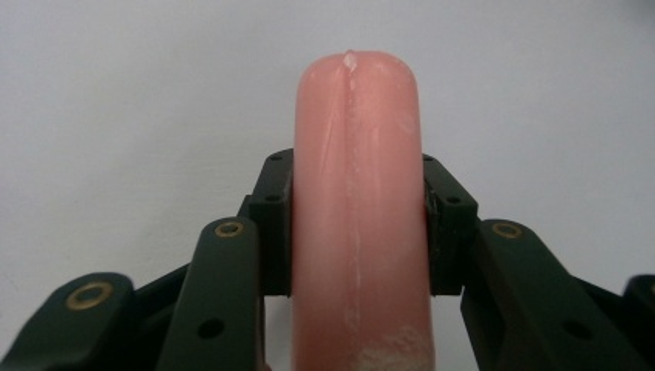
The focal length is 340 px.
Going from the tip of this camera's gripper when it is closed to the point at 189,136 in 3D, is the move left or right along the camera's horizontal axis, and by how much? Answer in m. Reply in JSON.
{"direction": "left", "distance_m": 0.064}

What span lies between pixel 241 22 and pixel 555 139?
0.156 metres

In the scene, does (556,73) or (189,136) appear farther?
(556,73)

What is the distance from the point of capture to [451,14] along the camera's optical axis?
0.166m

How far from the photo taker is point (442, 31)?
0.536 ft

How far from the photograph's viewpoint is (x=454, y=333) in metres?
0.131

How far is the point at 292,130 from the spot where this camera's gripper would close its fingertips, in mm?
48

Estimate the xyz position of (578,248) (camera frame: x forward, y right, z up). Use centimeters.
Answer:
(14.3, 10.7, -2.7)

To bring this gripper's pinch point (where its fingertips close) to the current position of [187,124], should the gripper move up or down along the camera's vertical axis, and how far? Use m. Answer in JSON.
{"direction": "up", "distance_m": 0.022}

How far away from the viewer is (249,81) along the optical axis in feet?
0.494

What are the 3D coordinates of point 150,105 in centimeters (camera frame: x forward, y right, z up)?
(14.5, -7.7, 3.5)

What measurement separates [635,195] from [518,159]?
5.5 cm

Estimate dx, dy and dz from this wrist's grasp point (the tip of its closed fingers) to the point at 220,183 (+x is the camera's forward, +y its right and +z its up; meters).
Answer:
(0.031, -0.049, -0.004)

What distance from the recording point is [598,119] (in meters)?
0.159

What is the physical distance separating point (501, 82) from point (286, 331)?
0.483 feet

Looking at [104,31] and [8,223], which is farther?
[104,31]

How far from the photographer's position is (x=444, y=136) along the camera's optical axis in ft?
0.494

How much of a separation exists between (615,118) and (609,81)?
20mm

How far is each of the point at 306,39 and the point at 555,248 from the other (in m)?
0.144

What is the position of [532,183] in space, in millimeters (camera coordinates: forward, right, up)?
(148, 91, 1)

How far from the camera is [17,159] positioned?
136 mm

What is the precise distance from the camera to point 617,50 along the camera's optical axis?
0.554ft

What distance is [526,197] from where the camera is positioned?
0.481 feet

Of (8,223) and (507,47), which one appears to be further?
(507,47)

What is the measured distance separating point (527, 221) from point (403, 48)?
3.80 inches
